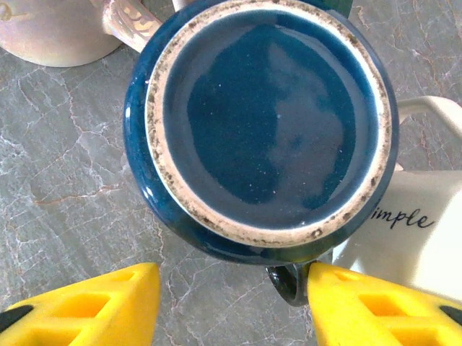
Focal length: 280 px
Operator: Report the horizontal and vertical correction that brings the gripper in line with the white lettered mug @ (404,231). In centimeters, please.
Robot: 5.7 centimeters right; 1.4 centimeters up.
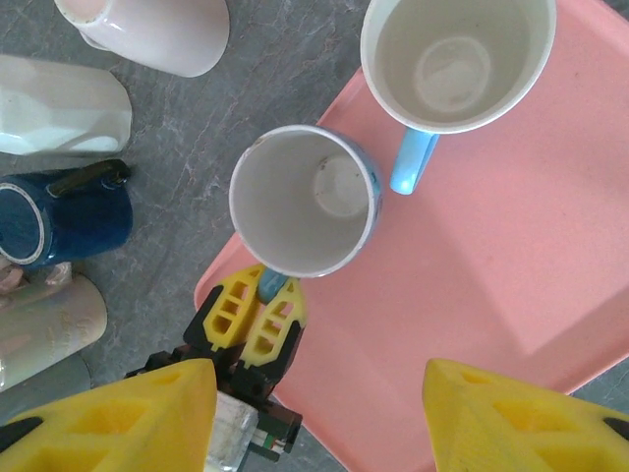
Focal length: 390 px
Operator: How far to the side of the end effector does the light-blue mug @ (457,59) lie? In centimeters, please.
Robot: 9.3 centimeters right.
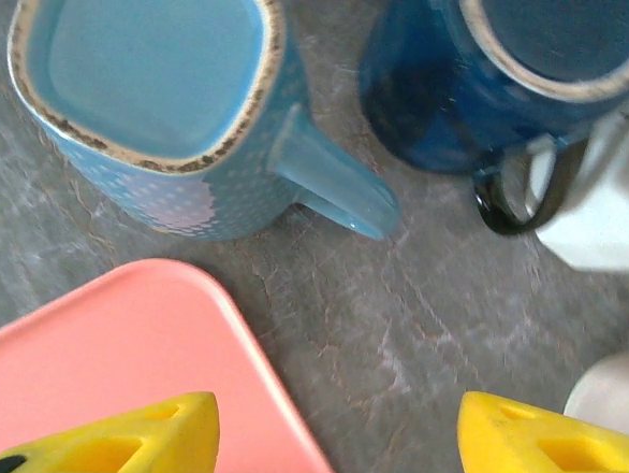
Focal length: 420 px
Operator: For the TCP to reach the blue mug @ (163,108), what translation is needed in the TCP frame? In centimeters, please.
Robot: 3.7 centimeters left; 6.2 centimeters up; 2.3 centimeters forward.
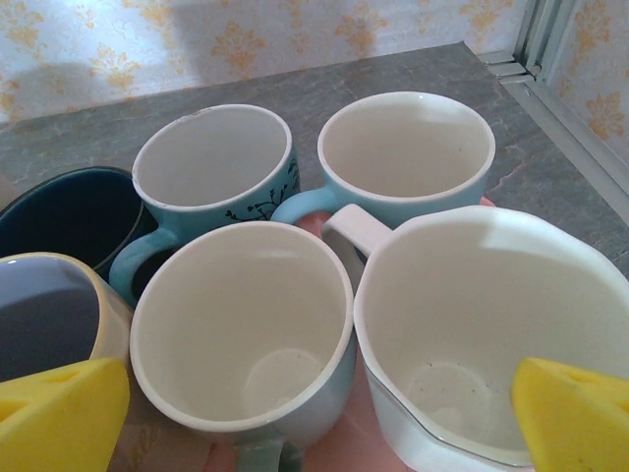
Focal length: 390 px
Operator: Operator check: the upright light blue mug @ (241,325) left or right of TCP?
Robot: Left.
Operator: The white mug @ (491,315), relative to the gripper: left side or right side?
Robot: Right.
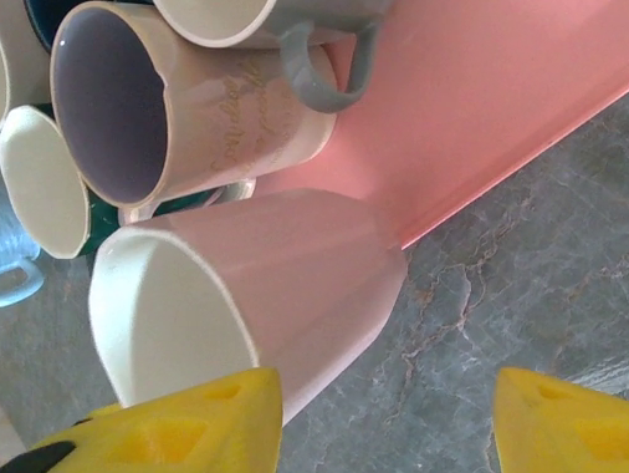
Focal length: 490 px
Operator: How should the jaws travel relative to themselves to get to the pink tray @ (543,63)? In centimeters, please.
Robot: 7.1 centimeters right; 3.5 centimeters up; 16.0 centimeters forward.
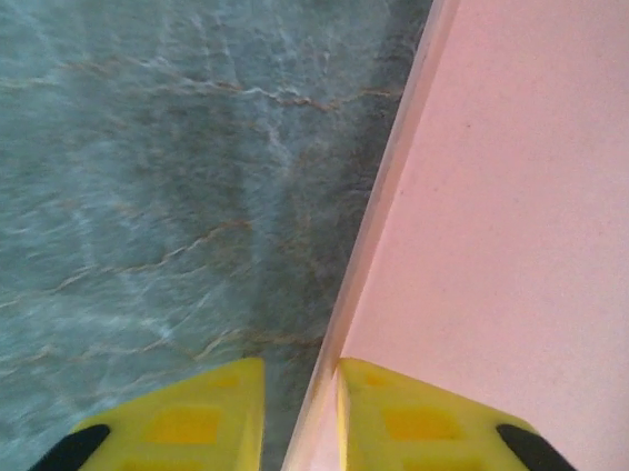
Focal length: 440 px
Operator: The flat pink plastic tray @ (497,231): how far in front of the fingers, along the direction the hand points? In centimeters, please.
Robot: 1.7 centimeters.
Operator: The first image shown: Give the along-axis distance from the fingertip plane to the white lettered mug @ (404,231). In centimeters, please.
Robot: 0.7 centimeters.
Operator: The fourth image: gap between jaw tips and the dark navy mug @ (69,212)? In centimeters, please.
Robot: 21.2 centimeters.
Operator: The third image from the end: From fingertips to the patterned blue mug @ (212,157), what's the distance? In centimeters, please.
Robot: 16.1 centimeters.
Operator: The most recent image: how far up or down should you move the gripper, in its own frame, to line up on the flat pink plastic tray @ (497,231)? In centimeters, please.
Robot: 2.7 centimeters up.
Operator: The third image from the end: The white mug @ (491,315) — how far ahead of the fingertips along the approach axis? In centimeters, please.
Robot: 6.4 centimeters.
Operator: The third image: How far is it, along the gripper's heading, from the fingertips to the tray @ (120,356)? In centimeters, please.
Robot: 7.6 centimeters.
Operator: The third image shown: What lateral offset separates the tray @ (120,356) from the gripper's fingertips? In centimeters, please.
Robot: 9.5 centimeters left.
